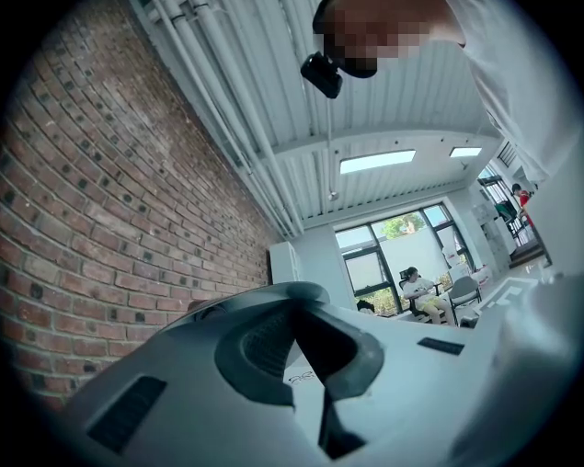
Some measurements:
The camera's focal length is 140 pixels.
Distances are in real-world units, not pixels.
Straight-line distance, point (386,134) to point (390,269): 2.70 m.
Measured from the camera, point (288,229) is 2.87 m away.
In camera coordinates, point (200,220) has a depth of 0.77 m.
In the comparison between point (202,158) and point (404,199), the closer to the camera is point (202,158).
From the lens, point (335,204) is about 2.94 m away.
The camera is separated from point (390,269) by 2.70 m.
